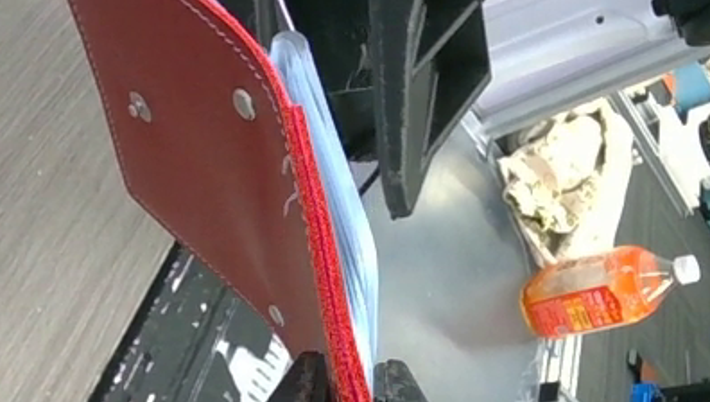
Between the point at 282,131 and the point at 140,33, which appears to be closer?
the point at 282,131

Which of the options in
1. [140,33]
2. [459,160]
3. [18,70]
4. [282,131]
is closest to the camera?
[282,131]

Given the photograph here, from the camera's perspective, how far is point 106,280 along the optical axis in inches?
20.84

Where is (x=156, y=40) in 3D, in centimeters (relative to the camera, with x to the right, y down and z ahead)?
(-4.0, -3.2, 16.1)

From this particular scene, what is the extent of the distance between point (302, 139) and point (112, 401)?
424 millimetres

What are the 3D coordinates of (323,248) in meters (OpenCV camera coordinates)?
(-0.005, 0.008, 0.120)

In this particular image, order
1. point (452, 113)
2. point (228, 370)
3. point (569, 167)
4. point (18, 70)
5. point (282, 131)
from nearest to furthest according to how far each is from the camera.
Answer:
point (282, 131)
point (452, 113)
point (18, 70)
point (228, 370)
point (569, 167)

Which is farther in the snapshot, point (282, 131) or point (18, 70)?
point (18, 70)

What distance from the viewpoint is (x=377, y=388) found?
0.117 meters

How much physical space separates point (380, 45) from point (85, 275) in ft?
1.268

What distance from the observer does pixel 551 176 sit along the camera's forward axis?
3.325 feet

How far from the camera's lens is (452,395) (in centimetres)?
79.8

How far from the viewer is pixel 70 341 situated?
49.4 centimetres

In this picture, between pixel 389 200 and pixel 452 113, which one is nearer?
pixel 389 200

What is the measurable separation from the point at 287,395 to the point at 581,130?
97.4cm

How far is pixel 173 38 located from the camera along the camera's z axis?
15.7 cm

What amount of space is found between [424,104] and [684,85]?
1.578 metres

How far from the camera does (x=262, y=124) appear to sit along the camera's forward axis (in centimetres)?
14.6

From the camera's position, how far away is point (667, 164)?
5.069ft

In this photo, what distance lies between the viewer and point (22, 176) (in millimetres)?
505

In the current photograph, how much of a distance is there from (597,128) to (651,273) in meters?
0.249

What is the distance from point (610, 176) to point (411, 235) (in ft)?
1.255

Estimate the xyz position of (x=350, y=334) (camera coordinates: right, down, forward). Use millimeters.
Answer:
(-1, 20, 113)
